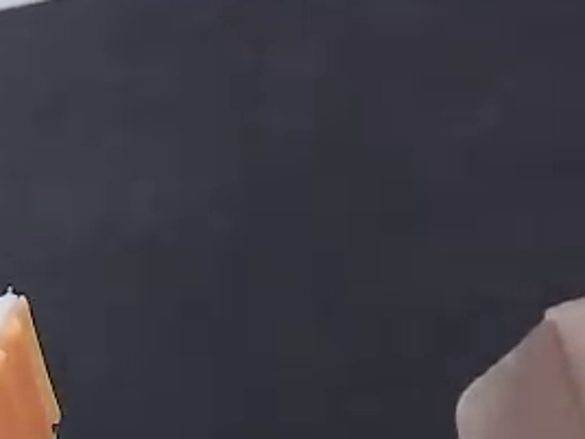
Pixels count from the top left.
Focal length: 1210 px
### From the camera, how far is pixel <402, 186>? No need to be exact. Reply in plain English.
Its depth is about 64 centimetres.

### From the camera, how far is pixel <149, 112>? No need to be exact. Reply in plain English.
Its depth is about 71 centimetres.

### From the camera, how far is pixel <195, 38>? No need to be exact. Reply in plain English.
Its depth is about 77 centimetres.

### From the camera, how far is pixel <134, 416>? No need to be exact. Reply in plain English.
Its depth is about 53 centimetres.

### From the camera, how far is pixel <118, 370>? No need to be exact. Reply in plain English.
Its depth is about 56 centimetres.

